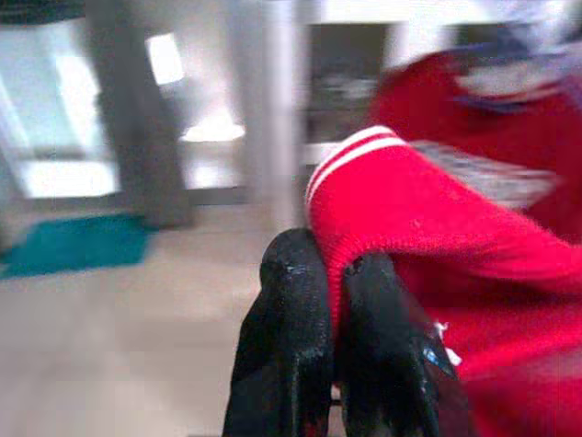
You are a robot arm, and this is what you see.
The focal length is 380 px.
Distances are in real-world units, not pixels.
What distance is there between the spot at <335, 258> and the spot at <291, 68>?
About 931 millimeters
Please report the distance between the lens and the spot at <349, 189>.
About 81 millimeters
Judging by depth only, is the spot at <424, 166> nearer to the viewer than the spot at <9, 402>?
Yes
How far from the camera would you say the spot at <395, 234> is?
About 75 millimeters
